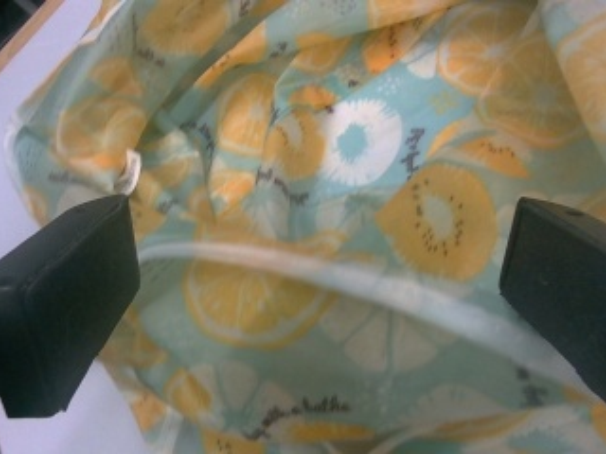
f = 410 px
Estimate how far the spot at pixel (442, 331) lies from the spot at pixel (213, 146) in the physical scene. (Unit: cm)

15.2 cm

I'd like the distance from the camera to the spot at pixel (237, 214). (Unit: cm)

17.3 cm

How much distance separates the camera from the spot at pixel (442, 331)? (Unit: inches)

4.1 in

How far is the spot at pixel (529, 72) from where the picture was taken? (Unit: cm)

17.5 cm

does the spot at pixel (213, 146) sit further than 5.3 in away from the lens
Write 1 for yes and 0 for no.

1

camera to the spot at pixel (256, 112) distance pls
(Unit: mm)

211 mm

